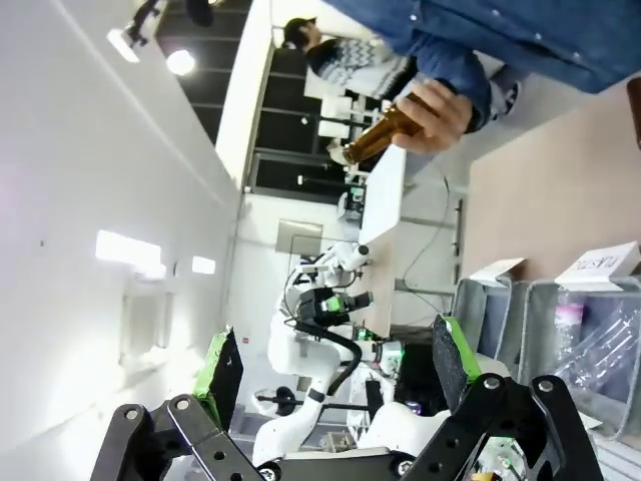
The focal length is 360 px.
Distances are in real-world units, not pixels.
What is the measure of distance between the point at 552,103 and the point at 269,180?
4.480 metres

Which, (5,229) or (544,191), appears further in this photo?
(5,229)

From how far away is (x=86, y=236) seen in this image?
5.832ft

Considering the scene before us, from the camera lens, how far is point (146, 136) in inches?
94.22

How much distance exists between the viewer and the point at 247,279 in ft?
17.355

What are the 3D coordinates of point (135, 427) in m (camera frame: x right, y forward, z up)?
(-0.053, 0.086, -0.051)

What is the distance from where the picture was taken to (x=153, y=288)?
9.108 ft

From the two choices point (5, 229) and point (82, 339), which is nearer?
point (5, 229)

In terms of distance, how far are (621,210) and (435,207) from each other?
2.528m

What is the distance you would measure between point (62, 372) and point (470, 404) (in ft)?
6.921

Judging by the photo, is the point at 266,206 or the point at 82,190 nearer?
the point at 82,190

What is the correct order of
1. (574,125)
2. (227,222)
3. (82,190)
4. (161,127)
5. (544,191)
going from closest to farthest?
(574,125)
(544,191)
(82,190)
(161,127)
(227,222)

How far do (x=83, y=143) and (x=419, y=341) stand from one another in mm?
2120

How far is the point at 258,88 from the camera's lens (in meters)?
5.570

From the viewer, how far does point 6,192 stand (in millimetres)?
1094

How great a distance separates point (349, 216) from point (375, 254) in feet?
9.773

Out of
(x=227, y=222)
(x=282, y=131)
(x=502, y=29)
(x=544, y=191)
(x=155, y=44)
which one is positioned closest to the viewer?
(x=502, y=29)

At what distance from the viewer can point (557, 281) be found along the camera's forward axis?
0.500m

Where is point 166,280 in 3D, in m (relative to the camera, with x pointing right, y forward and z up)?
(-1.371, 3.067, -0.295)

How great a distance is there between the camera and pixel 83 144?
1.632m

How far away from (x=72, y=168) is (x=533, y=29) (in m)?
1.980

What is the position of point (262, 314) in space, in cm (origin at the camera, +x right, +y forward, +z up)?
(-83.5, 520.5, -97.2)

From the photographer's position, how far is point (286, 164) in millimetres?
5703
